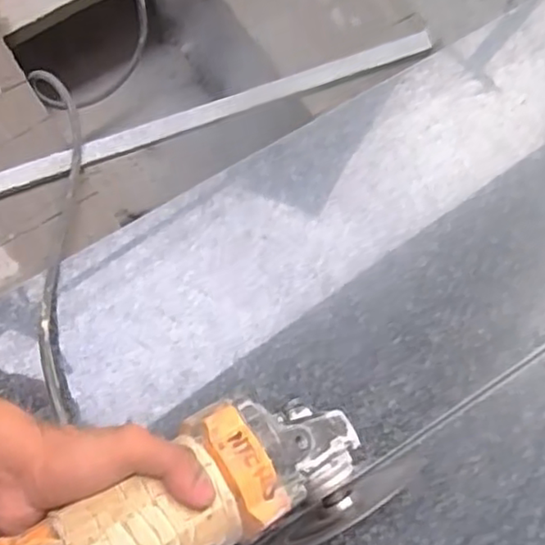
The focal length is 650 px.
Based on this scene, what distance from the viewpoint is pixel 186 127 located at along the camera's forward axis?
536mm

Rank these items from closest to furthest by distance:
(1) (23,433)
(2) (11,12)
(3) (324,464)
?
(1) (23,433)
(3) (324,464)
(2) (11,12)

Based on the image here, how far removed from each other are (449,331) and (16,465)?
31.1 cm

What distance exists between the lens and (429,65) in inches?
22.04

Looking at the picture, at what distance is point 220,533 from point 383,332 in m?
0.20

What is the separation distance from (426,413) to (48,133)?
370 mm

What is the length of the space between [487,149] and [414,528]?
29.1 centimetres

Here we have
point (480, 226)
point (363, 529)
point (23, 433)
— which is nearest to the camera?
point (23, 433)

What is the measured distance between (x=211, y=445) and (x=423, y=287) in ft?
0.71

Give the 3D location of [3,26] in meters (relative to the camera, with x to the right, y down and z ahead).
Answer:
(-0.251, -0.230, 0.568)

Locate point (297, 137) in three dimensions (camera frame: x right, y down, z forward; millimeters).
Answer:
(20, -110, 521)

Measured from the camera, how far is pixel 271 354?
47.8cm

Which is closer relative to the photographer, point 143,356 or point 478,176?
point 143,356

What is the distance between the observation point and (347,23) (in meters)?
0.57

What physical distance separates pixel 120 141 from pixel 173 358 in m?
0.18

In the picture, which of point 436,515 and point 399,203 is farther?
point 399,203

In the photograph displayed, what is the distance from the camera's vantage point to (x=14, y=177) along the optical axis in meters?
0.50

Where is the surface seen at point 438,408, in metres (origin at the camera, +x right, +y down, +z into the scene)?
(0.114, 0.093, 0.480)

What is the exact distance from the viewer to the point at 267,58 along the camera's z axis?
560 mm

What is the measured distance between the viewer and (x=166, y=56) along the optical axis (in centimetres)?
70.1

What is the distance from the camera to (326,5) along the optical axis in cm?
57.5

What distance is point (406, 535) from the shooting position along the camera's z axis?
458 mm

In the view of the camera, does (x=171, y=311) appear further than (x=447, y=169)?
No
